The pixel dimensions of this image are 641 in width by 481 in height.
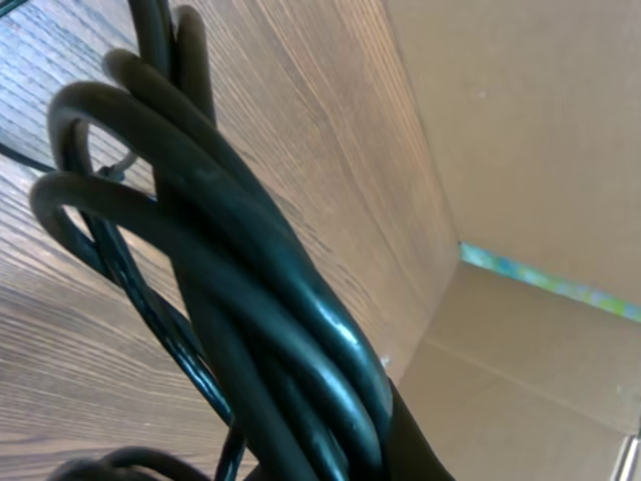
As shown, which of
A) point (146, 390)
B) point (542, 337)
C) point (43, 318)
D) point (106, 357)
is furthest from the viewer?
point (542, 337)

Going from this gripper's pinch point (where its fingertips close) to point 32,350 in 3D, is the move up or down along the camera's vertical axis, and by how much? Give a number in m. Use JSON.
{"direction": "down", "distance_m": 0.044}

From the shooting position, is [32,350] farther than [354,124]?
No

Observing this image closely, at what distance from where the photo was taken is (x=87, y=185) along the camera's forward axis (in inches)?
2.99

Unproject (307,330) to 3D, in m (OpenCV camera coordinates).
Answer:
(-0.002, 0.013, 0.065)

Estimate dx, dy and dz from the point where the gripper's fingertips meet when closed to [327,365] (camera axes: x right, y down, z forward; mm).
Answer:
(-7, -15, -31)

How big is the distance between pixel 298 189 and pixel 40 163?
0.252 meters

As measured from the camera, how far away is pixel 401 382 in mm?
948

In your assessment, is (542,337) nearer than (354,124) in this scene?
No

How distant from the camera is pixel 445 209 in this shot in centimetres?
84.8

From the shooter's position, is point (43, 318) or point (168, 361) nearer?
point (43, 318)

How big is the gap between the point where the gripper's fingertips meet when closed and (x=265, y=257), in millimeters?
47

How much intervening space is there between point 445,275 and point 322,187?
549 mm

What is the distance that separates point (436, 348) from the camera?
954mm

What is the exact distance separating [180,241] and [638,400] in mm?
961

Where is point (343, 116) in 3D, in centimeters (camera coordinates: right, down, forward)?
(2.9, -14.6, 51.2)

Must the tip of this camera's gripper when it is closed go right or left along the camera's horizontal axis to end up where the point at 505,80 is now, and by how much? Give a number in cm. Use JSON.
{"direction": "right", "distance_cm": 21.5}

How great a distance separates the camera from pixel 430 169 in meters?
0.741

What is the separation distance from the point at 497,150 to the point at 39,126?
1.825ft

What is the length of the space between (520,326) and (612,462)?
0.290 meters

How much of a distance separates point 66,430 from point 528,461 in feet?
2.522

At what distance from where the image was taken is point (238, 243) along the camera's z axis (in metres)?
0.065

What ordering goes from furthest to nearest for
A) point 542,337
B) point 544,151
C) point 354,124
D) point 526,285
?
point 526,285 → point 542,337 → point 544,151 → point 354,124

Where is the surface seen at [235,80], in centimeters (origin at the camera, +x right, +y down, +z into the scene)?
(-7.2, -13.8, 38.3)

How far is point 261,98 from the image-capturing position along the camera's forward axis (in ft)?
1.342

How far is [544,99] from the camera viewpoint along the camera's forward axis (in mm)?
493

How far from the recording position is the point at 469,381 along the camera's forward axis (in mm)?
889
